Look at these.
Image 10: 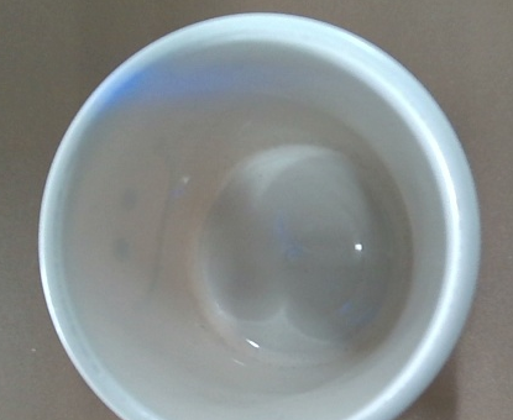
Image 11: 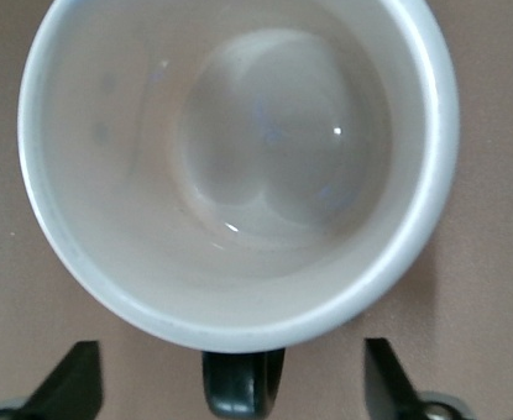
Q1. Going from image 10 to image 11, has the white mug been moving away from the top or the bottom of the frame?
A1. the bottom

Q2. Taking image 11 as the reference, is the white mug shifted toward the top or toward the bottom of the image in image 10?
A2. toward the bottom

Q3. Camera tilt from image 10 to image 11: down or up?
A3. down

